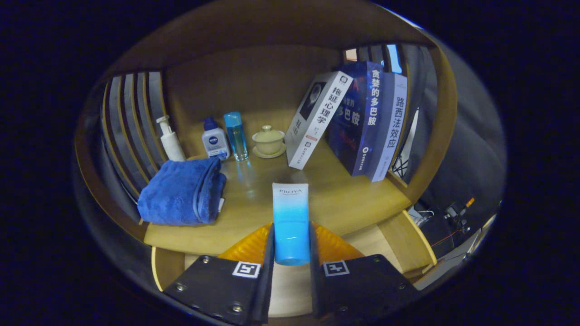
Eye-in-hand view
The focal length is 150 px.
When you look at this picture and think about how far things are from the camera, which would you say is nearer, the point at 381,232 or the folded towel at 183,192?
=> the folded towel at 183,192
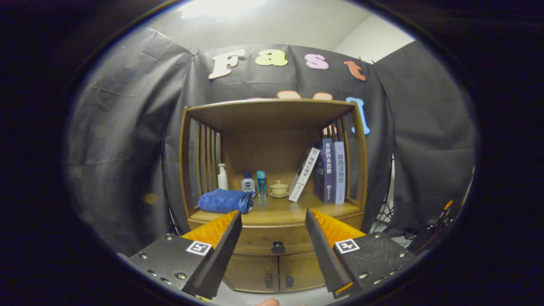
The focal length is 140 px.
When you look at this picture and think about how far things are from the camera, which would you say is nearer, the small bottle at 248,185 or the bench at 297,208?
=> the bench
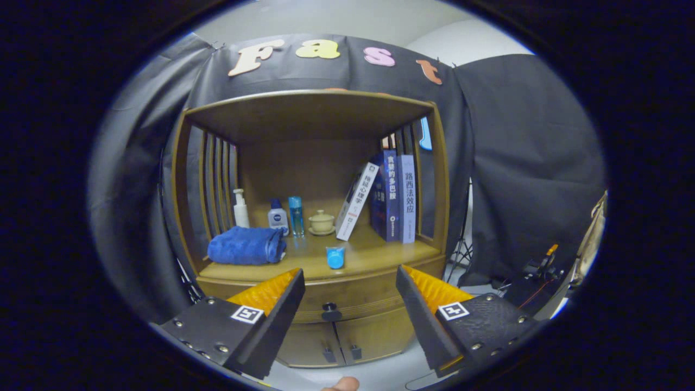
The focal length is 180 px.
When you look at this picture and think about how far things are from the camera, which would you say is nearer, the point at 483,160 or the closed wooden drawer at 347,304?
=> the closed wooden drawer at 347,304
